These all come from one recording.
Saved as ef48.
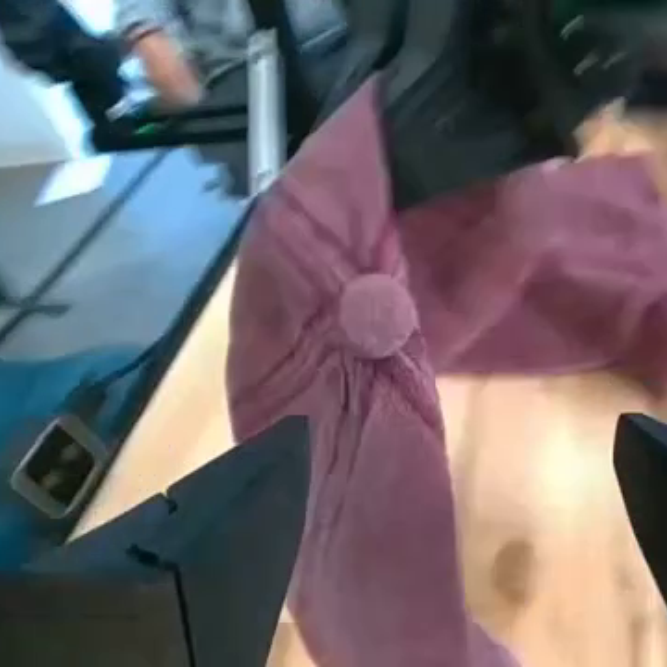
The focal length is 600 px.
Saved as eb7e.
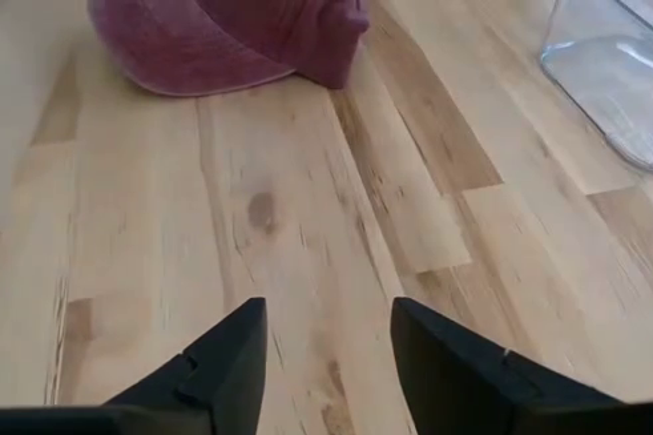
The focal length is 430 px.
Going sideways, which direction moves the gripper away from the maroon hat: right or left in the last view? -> right
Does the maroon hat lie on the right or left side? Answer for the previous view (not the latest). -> right
